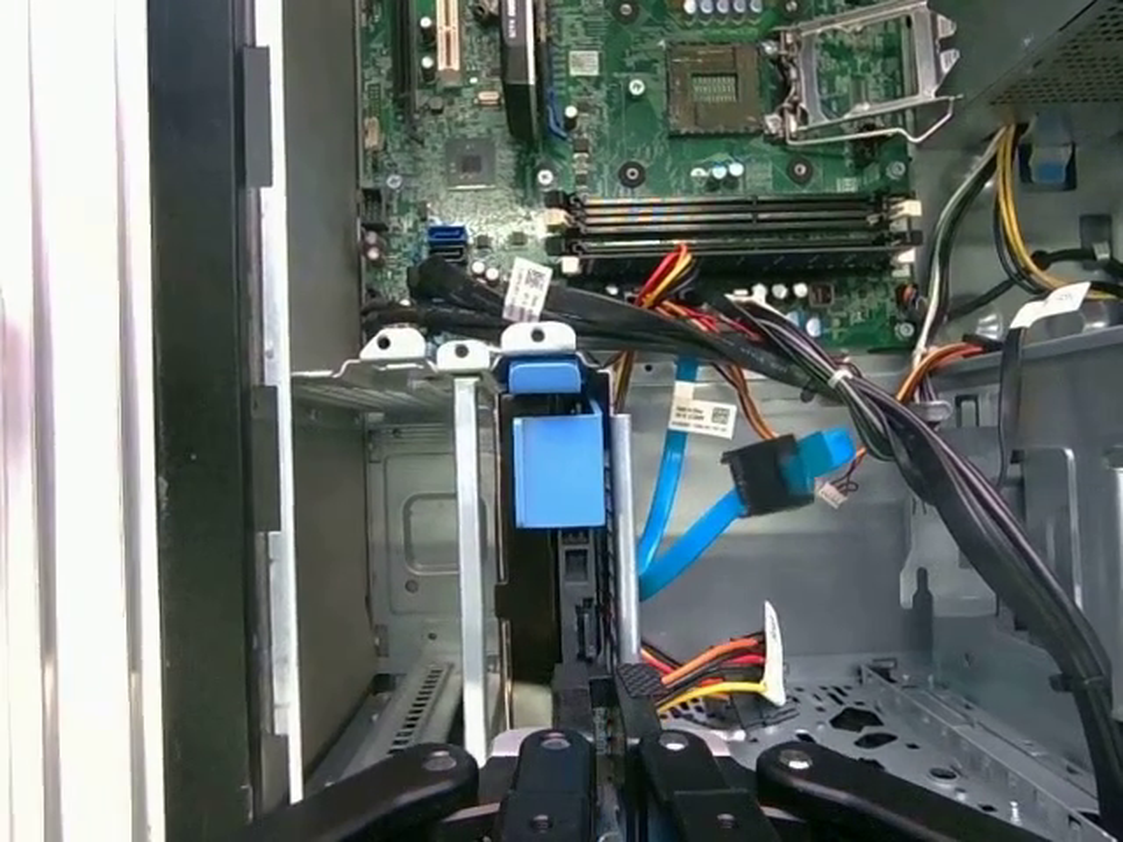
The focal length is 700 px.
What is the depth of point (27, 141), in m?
0.321
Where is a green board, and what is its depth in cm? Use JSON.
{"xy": [615, 60], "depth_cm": 30.9}
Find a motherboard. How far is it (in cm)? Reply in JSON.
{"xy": [571, 135], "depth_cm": 30.7}
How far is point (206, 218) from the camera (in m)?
0.147
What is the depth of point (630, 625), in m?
0.174
